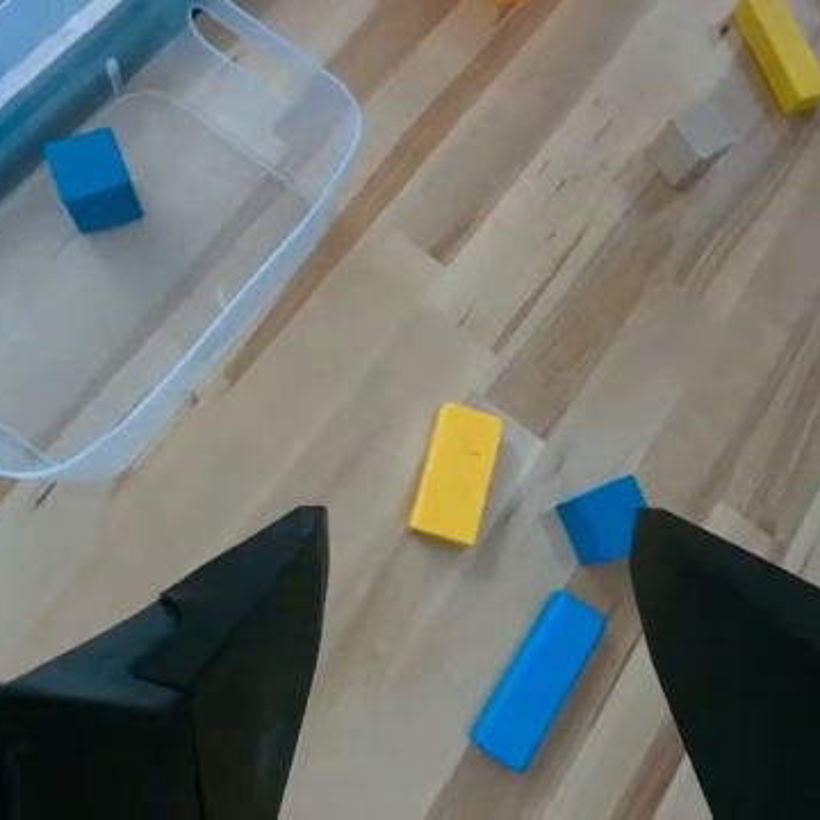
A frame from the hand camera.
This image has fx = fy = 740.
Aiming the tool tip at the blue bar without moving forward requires 37 mm right and 157 mm down.
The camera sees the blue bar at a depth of 316 mm.
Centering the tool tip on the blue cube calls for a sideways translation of 67 mm right.
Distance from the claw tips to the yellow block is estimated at 223 mm.
